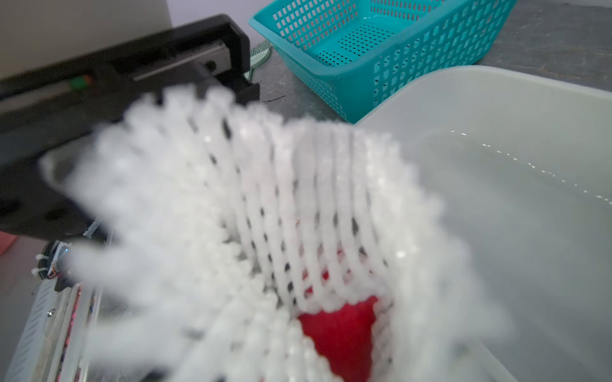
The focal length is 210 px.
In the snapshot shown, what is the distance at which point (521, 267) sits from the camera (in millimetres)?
147

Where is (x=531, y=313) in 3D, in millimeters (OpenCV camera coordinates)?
(140, 75, 134)

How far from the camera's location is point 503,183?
17.8 centimetres

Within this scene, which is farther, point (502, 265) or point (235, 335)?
point (502, 265)

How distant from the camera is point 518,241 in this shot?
0.15 m

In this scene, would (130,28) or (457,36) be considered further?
(457,36)

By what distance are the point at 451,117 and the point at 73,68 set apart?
262mm

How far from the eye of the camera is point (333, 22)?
0.43 m

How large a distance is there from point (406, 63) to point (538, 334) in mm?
212

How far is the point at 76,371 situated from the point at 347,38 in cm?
59.9

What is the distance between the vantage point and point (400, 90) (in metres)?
0.20

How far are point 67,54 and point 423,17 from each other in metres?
0.22

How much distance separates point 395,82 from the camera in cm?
21.9

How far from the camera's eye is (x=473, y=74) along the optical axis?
18.2cm

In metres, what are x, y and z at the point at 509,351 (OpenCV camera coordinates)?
(0.121, 0.093, 0.128)

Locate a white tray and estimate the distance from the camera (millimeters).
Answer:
(529, 231), 156 millimeters

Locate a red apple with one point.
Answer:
(341, 331)

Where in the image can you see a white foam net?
(265, 198)

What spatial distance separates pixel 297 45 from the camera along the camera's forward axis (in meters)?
0.42

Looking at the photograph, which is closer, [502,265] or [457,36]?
[502,265]
